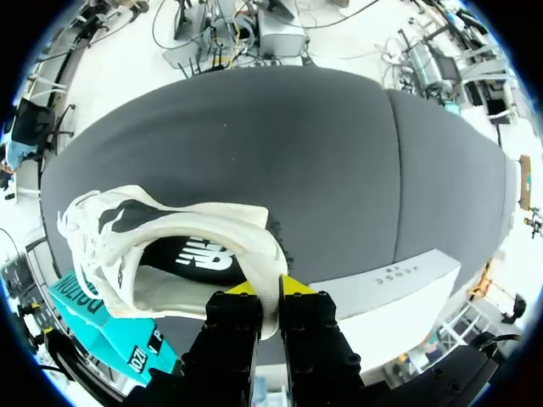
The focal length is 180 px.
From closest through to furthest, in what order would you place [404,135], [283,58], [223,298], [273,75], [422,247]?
[223,298] → [273,75] → [404,135] → [422,247] → [283,58]

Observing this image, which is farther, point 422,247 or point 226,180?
point 422,247

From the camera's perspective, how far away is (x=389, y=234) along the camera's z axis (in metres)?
0.30

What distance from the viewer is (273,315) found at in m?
0.09

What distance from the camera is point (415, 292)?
223 mm

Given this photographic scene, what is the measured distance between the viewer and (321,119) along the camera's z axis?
0.26 m

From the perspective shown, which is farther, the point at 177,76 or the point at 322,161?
the point at 177,76

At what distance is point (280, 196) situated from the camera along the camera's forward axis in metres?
0.28

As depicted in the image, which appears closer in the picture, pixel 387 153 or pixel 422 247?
pixel 387 153

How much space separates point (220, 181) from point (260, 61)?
91.6 cm

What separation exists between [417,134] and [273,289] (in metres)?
0.41

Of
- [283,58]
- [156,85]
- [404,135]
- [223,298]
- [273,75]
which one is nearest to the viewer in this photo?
[223,298]

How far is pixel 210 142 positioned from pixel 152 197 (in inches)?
5.61

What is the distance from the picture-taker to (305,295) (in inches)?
3.53

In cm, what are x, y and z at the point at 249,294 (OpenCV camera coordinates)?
(-1.3, 4.9, 9.2)

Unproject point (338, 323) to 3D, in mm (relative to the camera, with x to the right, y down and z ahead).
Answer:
(103, 177, 219)

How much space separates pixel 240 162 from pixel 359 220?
22.4 centimetres

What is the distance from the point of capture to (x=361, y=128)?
0.860ft

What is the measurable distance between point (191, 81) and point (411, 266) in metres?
0.57

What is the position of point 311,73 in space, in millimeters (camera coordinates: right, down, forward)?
(69, -234, 241)

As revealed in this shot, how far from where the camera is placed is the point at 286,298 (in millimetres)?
87

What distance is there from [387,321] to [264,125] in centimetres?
41.3

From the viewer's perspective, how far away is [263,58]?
2.450 feet
